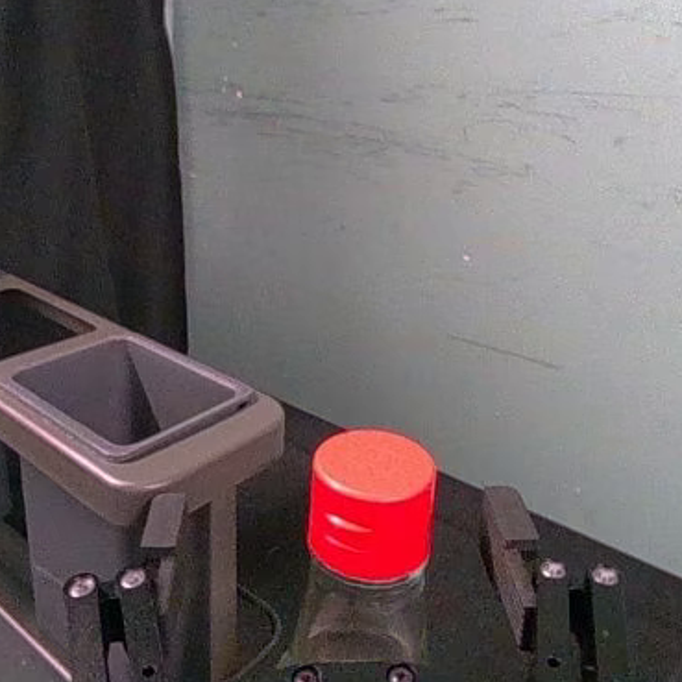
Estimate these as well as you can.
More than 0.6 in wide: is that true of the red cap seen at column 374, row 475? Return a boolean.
True
